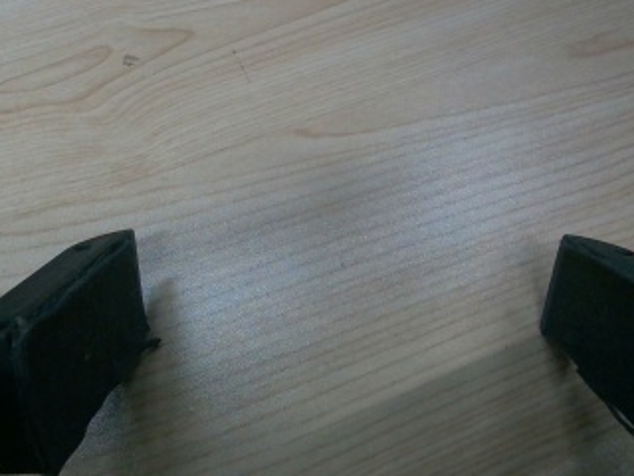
* **the spot at (x=109, y=367) camera depth:** 0.080 m
* **further back: the spot at (x=32, y=292) or the spot at (x=151, y=389):** The spot at (x=151, y=389)
* **straight-line distance the spot at (x=109, y=367) to the spot at (x=127, y=276):** 0.018 m
* **the spot at (x=127, y=276) distance to camera:** 0.087 m
* **line length the spot at (x=151, y=389) to the spot at (x=246, y=229):** 0.054 m
* **the spot at (x=246, y=229) depth value:** 0.133 m
